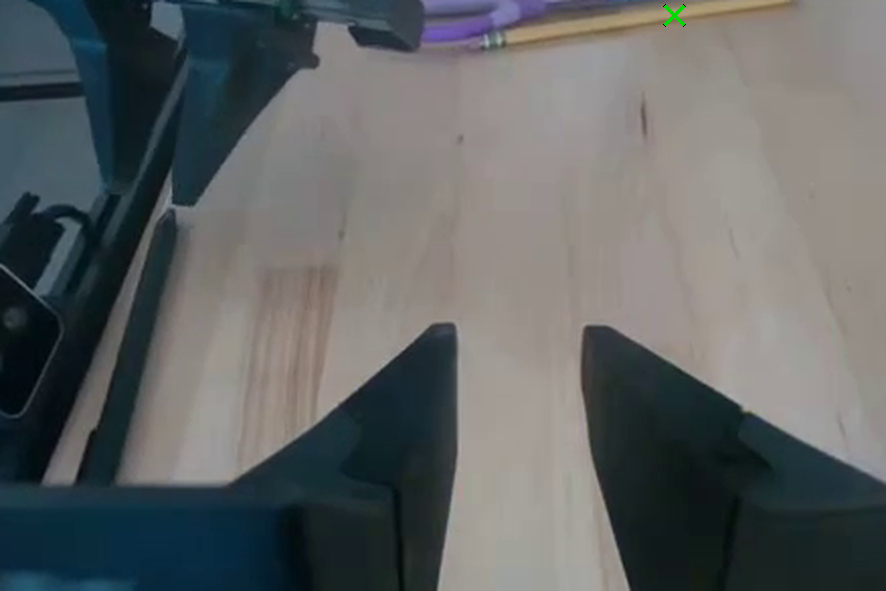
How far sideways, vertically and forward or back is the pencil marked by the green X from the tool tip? 105 mm right, 51 mm up and 282 mm forward to get there.
